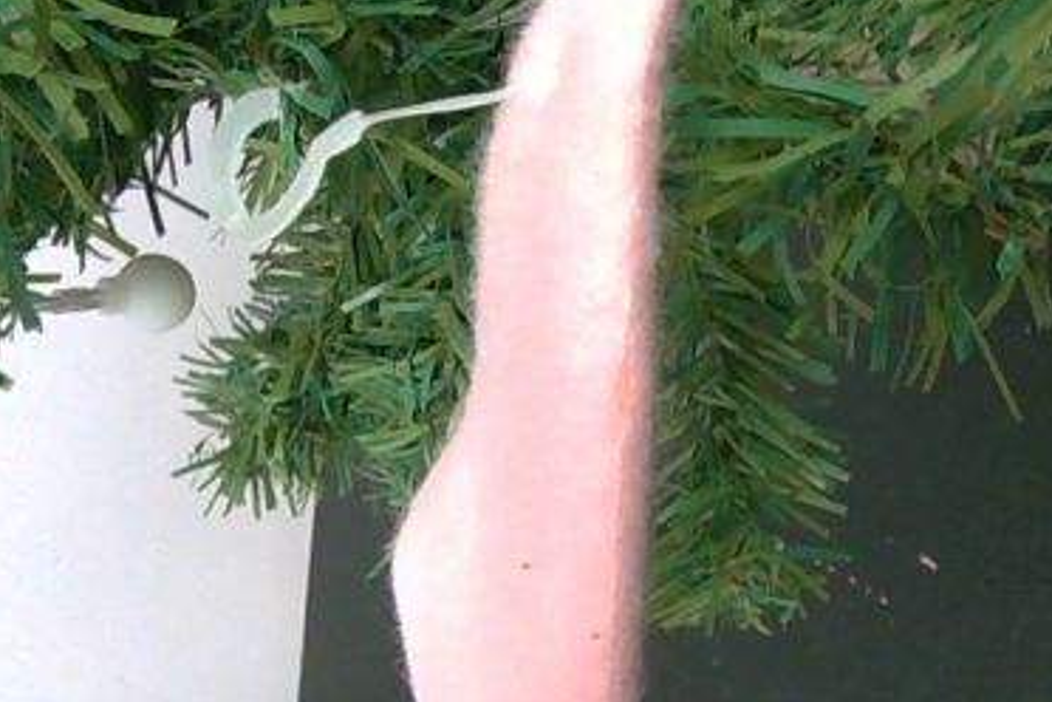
Q: Quick one: is the white bead seen at (154, 290) under 40 mm wide?
A: yes
Q: Which of the white bead seen at (154, 290) or the pink felt bow is the shorter distance from the camera? Reply in plain English.
A: The closer one is the pink felt bow.
